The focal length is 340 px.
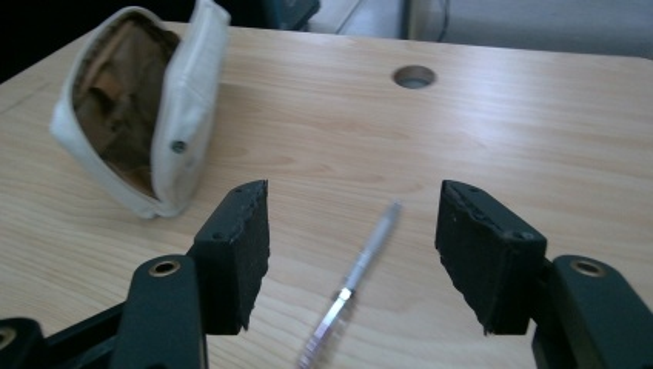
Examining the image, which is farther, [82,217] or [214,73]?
[82,217]

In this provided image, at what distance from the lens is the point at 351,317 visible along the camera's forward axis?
214mm

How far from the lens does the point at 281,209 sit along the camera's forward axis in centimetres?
27.7

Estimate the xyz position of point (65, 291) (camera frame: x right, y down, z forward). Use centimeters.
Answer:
(-19.3, 7.9, 24.6)

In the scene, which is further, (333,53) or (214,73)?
(333,53)

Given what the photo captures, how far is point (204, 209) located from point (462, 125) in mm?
251

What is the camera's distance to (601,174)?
0.879 feet

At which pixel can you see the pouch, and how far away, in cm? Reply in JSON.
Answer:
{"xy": [139, 116], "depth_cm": 32.2}

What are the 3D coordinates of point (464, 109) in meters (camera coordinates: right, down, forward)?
(0.140, -0.075, 0.336)

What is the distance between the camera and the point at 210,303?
0.236 ft

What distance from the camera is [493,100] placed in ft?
1.120

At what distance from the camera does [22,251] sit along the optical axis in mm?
274

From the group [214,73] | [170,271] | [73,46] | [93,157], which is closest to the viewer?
[170,271]

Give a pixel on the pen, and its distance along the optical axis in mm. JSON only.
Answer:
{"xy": [358, 269], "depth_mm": 235}

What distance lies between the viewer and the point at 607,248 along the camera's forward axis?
0.227 m

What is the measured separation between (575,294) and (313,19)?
2.143m

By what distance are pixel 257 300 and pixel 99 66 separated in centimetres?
23.2

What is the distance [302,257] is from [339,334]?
6.0 cm

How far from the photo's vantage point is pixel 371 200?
273 mm
